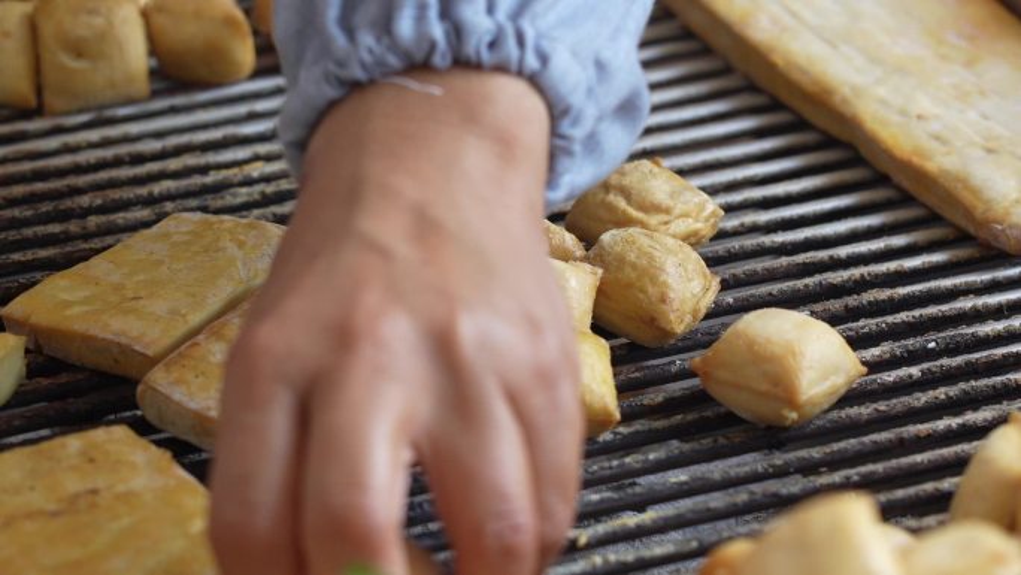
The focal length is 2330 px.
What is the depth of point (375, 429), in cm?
47.7
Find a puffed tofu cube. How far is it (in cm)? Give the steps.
Position in the image: (778, 368)
Edges: (693, 369), (863, 366)
Size in the image = sqrt((863 - 693)^2 + (369 - 366)^2) = 170 px
True size ≈ 4.6 cm
Depth = focal length * true size / size in the image = 2330 * 4.6 / 170 = 63.0 cm
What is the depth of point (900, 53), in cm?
79.7
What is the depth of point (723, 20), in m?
0.814
